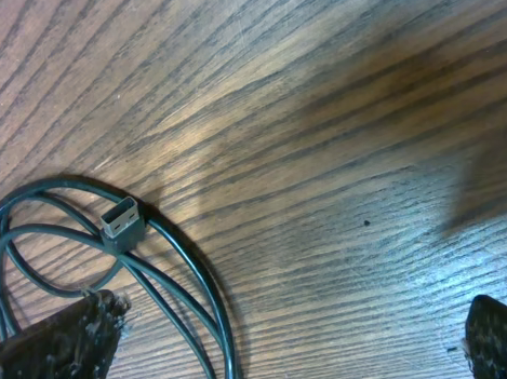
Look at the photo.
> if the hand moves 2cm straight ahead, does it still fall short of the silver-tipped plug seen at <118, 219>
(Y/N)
Y
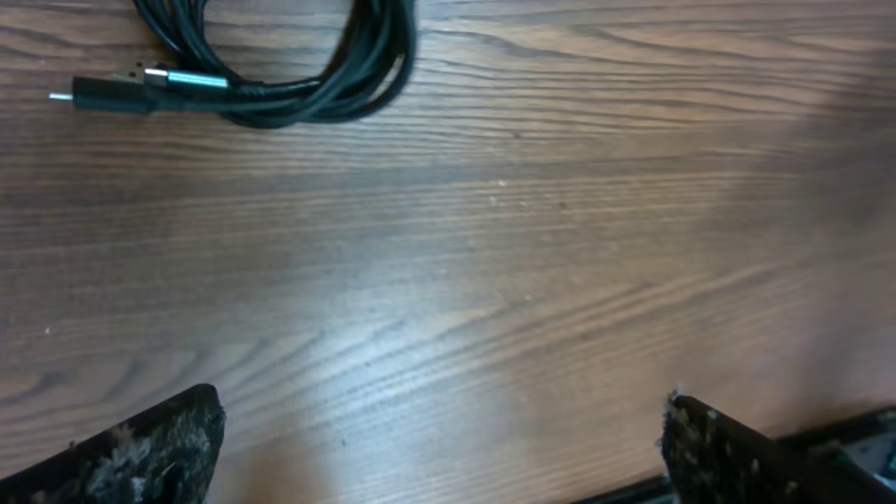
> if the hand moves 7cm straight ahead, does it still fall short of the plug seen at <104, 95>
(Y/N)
Y
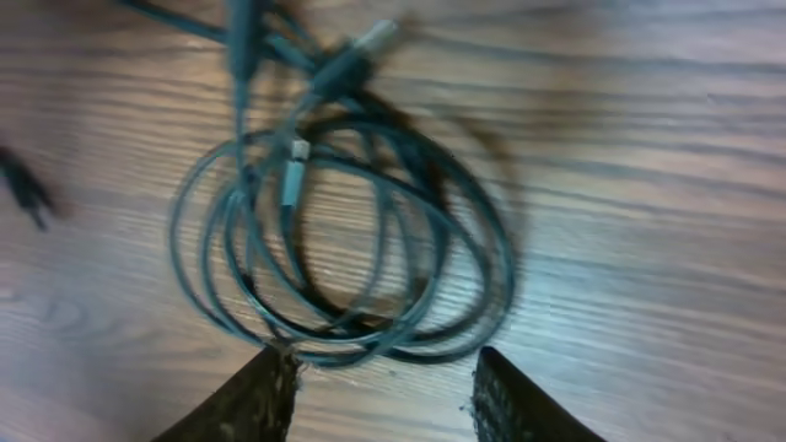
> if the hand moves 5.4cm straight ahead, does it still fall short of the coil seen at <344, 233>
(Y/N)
Y
